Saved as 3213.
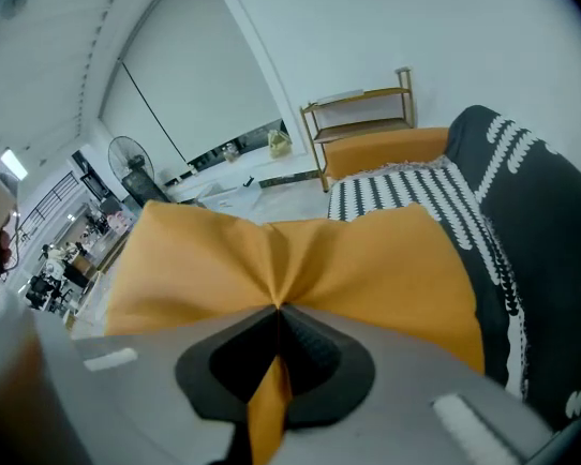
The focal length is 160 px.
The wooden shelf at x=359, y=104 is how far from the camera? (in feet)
3.0 ft.
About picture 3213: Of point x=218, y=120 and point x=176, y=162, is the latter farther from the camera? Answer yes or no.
Yes.
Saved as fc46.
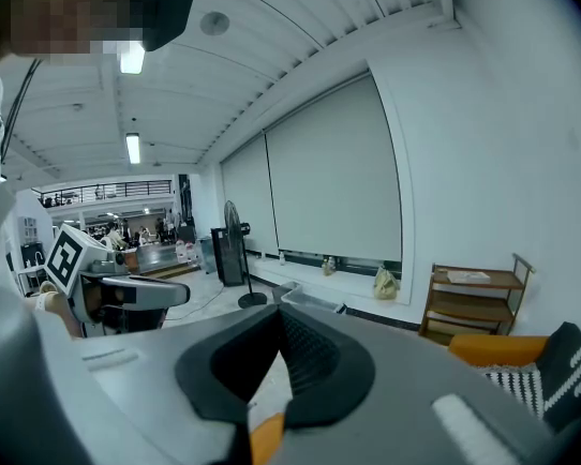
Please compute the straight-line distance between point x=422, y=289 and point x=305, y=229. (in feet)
4.8 ft.
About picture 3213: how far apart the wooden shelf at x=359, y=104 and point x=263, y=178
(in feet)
3.8 ft.
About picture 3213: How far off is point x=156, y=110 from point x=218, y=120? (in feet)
3.5 ft.
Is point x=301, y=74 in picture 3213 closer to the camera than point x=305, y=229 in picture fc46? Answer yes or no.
Yes.
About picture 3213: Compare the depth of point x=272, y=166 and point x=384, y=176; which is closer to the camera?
Point x=384, y=176.
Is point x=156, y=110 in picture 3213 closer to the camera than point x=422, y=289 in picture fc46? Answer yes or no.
No.
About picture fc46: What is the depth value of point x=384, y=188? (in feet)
4.5 ft.
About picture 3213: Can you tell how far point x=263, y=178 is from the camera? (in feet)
5.6 ft.
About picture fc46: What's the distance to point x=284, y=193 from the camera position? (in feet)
7.4 ft.
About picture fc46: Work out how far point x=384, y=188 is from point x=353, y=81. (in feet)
3.9 ft.
